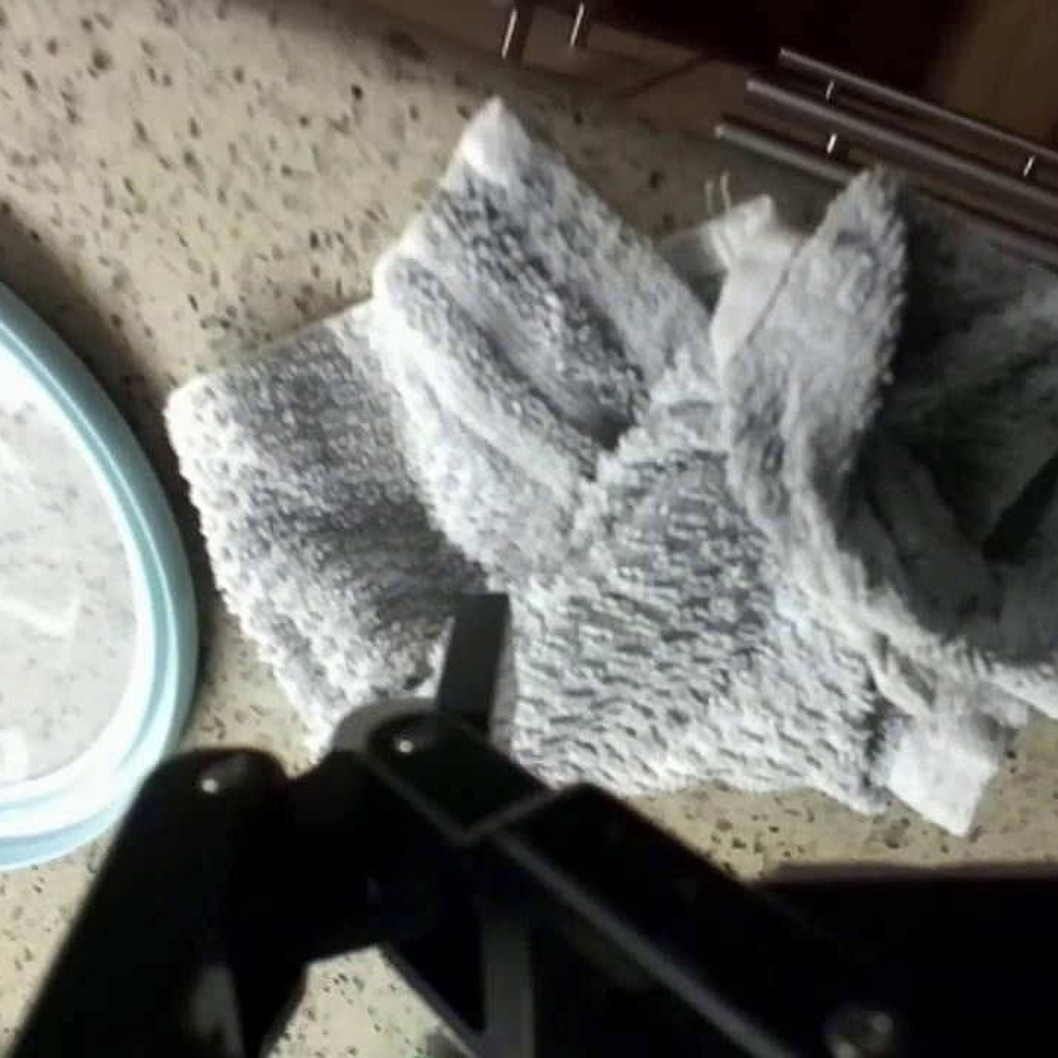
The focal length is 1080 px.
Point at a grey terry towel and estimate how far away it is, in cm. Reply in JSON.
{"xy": [808, 457], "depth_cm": 15.6}
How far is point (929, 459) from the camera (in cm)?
19.2
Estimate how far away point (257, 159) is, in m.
0.214
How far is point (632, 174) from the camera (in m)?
0.204
